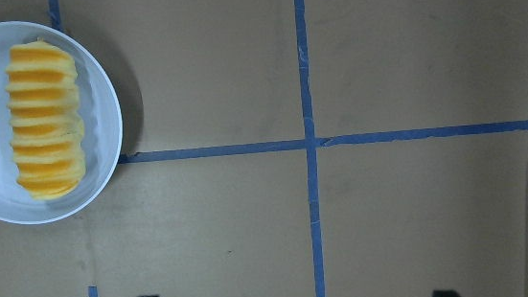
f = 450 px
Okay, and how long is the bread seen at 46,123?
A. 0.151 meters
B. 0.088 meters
A
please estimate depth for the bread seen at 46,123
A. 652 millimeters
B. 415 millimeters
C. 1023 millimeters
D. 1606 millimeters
B
